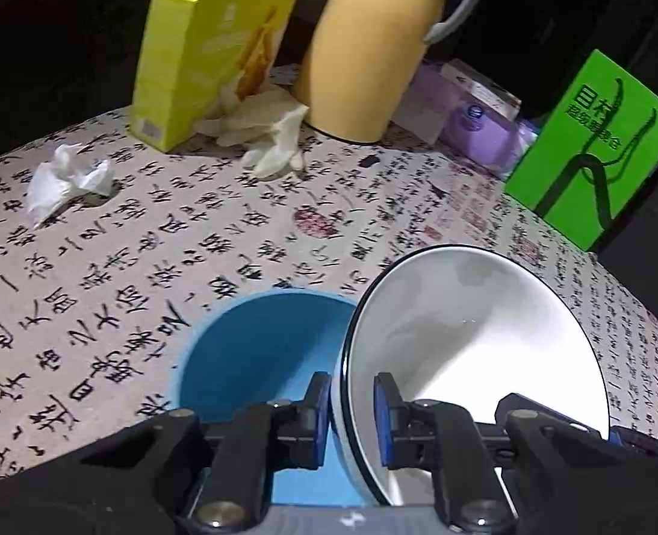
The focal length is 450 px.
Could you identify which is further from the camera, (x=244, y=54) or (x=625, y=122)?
(x=625, y=122)

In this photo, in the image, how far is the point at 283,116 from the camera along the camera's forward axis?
476 mm

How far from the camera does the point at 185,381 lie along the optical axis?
0.191 meters

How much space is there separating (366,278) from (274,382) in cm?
15.5

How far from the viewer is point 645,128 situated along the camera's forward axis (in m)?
0.516

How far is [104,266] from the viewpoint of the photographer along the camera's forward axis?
0.976 feet

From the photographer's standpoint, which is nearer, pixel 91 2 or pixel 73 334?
pixel 73 334

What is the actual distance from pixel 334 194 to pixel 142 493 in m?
0.426

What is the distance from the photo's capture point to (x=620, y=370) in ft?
1.493

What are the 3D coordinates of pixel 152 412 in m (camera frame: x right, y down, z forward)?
(-0.105, 0.084, 0.241)

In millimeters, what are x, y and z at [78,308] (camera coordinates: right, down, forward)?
(-167, 26, 266)

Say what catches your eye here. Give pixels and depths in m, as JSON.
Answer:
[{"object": "blue bowl", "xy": [260, 347], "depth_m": 0.252}, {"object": "white bowl", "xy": [477, 347], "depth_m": 0.186}]

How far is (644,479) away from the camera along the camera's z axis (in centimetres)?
5.7

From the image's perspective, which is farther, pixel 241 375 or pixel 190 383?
pixel 241 375

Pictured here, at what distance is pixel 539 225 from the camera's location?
2.111ft

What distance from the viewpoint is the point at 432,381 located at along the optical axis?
185mm

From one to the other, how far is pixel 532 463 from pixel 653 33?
341.6 cm

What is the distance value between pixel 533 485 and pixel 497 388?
119mm
